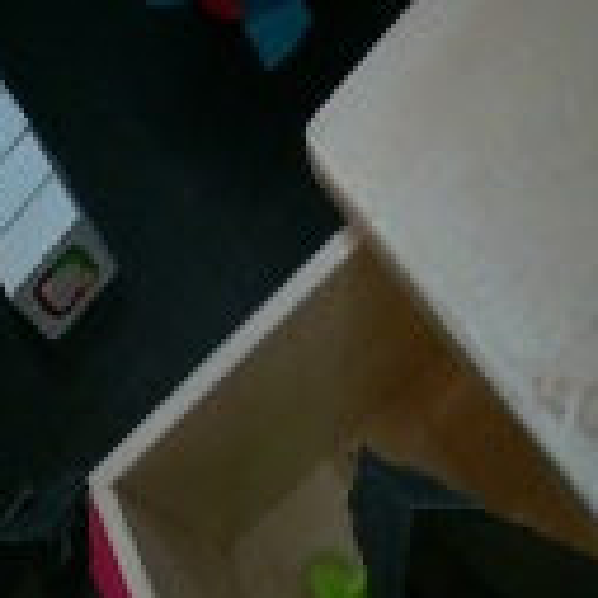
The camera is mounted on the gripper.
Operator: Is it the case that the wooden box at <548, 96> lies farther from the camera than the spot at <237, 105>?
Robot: No.
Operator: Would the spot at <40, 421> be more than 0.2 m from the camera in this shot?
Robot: Yes.
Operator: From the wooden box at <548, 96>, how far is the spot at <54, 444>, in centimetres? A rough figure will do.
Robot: Straight line: 21 cm.
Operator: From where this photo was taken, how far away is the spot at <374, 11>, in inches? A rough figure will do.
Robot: 12 in from the camera.
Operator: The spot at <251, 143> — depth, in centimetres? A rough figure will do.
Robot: It's roughly 30 cm from the lens.
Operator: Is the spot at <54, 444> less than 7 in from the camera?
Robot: No.
